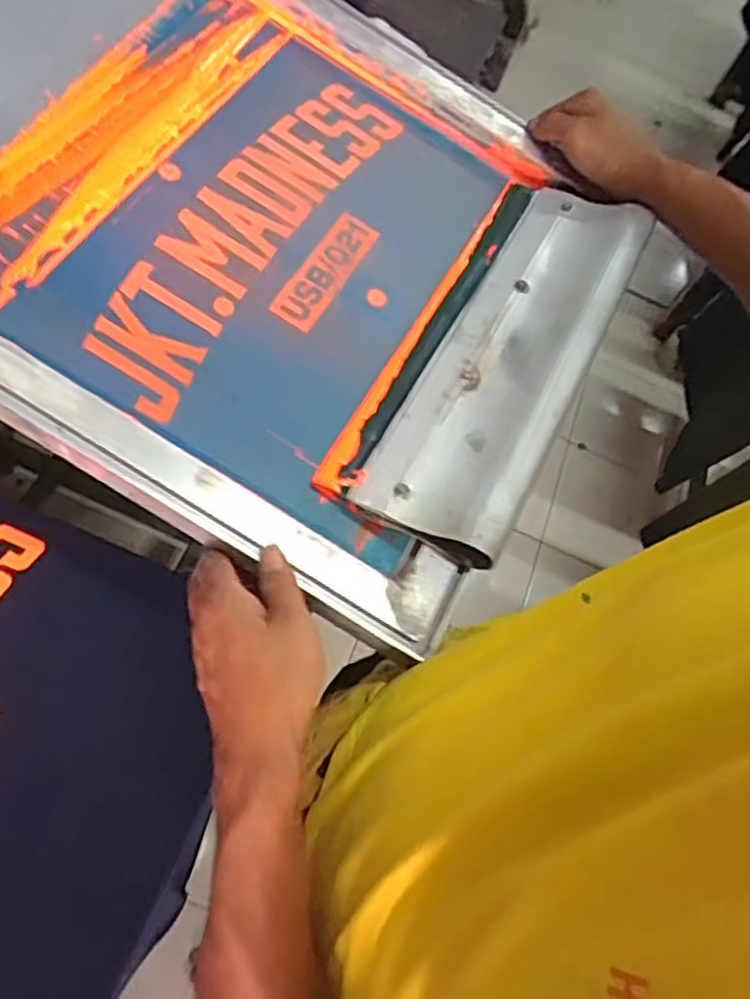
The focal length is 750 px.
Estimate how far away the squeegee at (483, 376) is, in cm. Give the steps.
Edge pixels: (562, 191), (399, 528)
Physical span ≈ 26.8 cm
Span in pixels = sqrt((562 - 399)^2 + (528 - 191)^2) = 374 px
Distance = focal length * physical span / span in pixels = 750 * 26.8 / 374 = 53.7 cm
